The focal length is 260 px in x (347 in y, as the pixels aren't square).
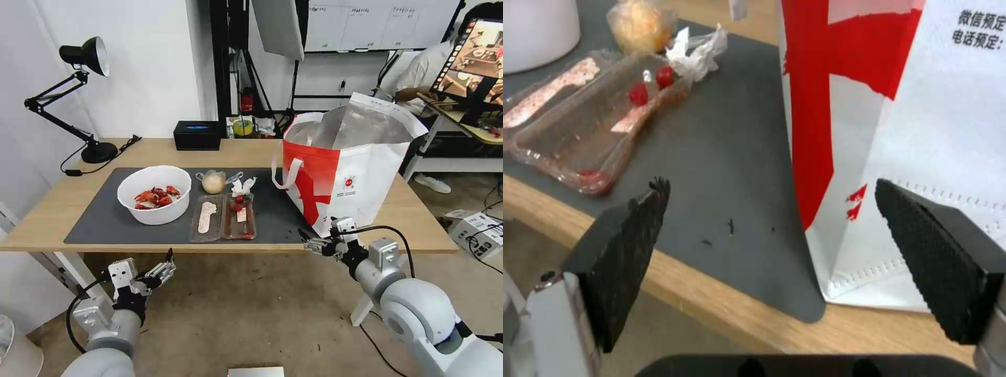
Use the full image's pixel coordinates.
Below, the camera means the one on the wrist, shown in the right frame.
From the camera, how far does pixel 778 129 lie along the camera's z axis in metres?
0.337

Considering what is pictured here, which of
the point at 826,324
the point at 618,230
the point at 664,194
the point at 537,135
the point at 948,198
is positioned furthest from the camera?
the point at 537,135

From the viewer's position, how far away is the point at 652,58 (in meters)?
0.364

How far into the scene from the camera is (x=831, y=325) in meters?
0.196

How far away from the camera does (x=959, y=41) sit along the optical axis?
0.111m

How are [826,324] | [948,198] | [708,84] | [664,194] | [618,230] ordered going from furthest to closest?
[708,84]
[826,324]
[948,198]
[664,194]
[618,230]

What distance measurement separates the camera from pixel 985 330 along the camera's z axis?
0.072 meters

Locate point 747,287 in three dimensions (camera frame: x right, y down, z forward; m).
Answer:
(-0.006, 0.061, 0.208)

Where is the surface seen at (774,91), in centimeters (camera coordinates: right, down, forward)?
(3.1, -11.2, 39.0)

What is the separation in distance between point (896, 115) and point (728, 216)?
162mm

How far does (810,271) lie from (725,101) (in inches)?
8.80

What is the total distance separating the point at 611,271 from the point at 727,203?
18.2 cm

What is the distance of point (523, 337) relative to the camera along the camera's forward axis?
6.1 centimetres

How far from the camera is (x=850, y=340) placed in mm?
190

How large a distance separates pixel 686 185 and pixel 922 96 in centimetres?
21.2

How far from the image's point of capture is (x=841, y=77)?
0.142 meters

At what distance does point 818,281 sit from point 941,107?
4.95 inches

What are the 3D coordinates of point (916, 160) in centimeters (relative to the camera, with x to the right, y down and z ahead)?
(8.9, -1.2, 13.8)

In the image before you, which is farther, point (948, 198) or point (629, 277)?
point (948, 198)

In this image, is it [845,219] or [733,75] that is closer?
[845,219]

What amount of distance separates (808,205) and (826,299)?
0.190 feet

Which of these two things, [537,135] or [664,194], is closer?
[664,194]

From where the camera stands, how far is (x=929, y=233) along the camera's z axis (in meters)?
0.088
